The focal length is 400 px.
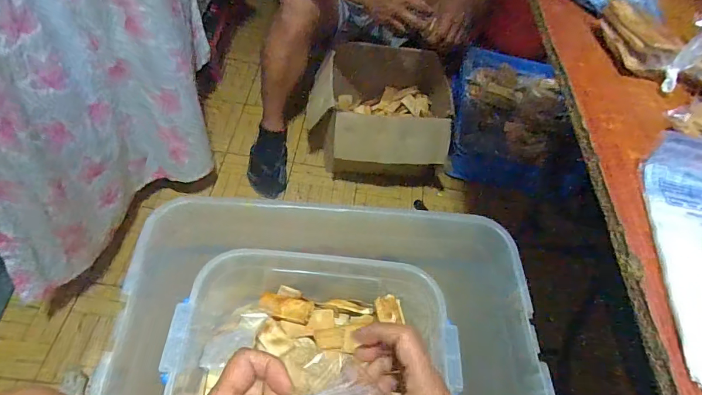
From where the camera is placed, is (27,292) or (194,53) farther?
(194,53)

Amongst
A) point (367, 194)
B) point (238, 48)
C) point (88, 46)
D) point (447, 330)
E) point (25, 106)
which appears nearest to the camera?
point (447, 330)

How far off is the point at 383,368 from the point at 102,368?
0.283 meters

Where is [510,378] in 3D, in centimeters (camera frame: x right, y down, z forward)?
(20.9, 23.7, 52.3)

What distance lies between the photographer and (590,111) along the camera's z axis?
0.429m

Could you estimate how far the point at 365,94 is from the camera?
128.6 centimetres

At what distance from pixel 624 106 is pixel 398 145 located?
0.641 meters

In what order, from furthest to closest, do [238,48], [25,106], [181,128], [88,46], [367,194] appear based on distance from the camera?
1. [238,48]
2. [367,194]
3. [181,128]
4. [88,46]
5. [25,106]

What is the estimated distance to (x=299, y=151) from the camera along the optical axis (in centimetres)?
126.0

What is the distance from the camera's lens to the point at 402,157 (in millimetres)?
1065

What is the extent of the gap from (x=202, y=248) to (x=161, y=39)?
441 mm

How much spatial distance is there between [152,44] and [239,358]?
716 mm

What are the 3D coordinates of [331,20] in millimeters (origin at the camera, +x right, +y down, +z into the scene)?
(-56, -505, 1147)

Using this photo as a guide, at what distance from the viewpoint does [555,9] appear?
0.535m

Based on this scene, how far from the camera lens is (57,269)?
2.537 ft

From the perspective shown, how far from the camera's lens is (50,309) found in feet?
3.009

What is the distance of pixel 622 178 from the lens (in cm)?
37.5

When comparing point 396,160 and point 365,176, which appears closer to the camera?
point 396,160

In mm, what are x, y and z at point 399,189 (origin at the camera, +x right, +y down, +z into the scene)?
(153, -24, 1250)

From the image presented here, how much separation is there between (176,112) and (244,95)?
0.495 meters

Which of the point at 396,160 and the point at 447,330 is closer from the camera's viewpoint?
the point at 447,330

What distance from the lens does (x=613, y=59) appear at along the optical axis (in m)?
0.478

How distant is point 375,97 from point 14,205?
950mm
